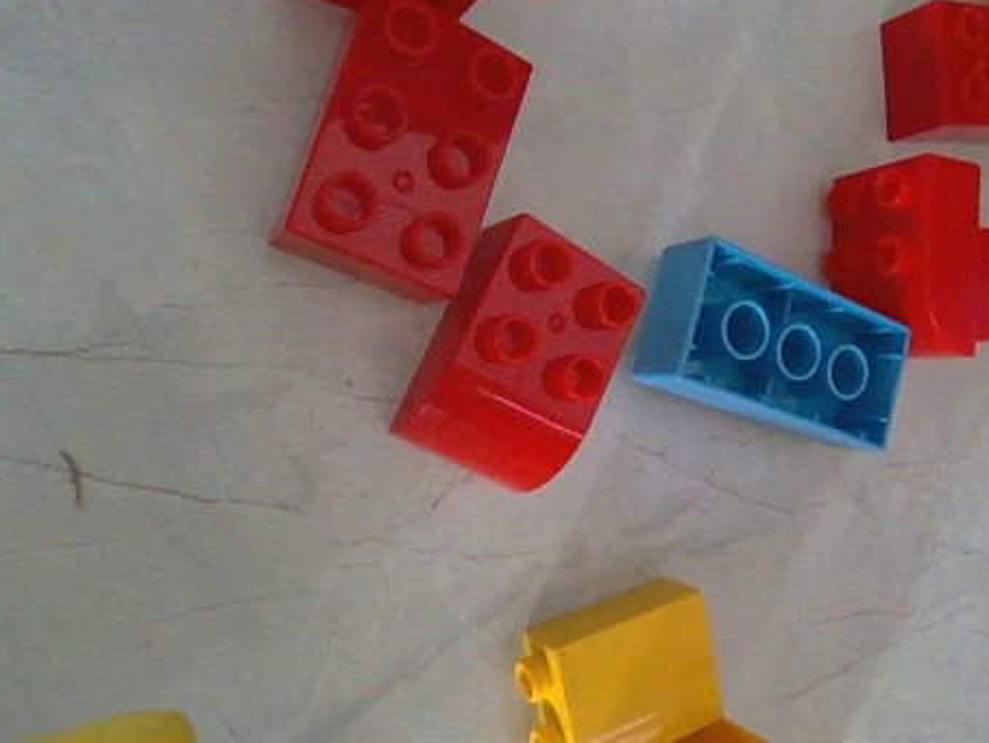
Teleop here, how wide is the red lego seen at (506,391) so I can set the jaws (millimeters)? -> 34
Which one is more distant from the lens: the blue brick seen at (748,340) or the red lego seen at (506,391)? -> blue brick
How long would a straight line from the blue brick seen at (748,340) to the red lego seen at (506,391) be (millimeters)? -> 58
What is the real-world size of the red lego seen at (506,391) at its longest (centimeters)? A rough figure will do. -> 5
